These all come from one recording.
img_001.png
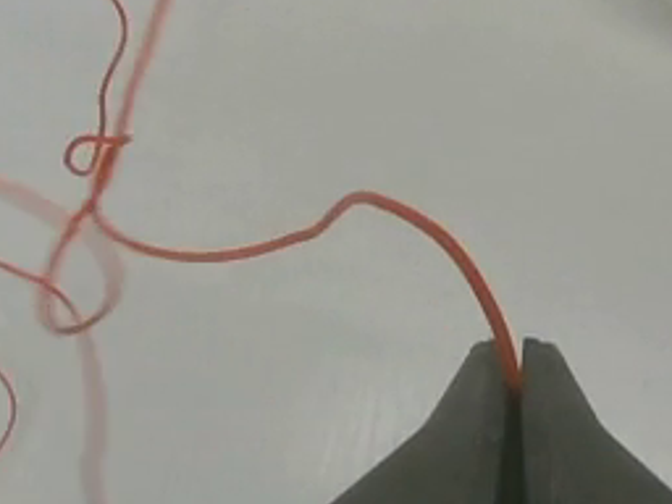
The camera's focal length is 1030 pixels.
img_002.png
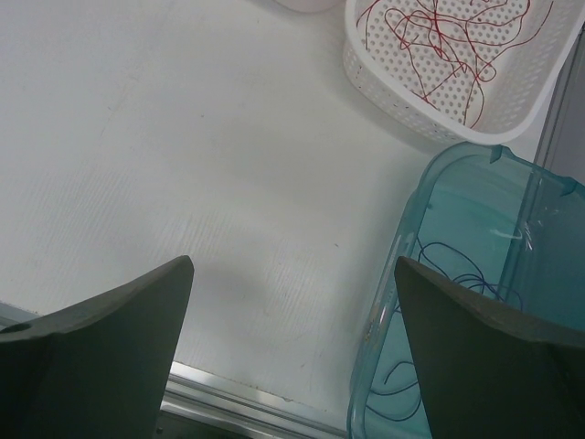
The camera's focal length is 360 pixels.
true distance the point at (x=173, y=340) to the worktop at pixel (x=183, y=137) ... 12 inches
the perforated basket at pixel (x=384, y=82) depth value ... 14 inches
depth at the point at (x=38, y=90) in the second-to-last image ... 22 inches
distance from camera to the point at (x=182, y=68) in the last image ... 16 inches
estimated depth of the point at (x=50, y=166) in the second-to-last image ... 21 inches
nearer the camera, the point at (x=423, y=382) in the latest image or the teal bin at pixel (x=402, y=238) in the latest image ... The point at (x=423, y=382) in the latest image
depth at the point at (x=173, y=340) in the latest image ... 5 inches
